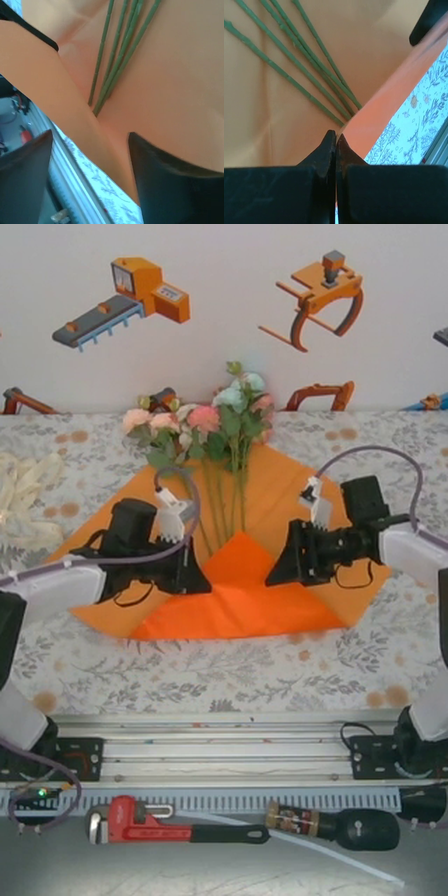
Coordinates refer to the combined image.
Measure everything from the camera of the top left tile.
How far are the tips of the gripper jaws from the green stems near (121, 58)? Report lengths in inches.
4.2 in
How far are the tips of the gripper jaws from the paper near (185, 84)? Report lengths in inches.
3.7 in
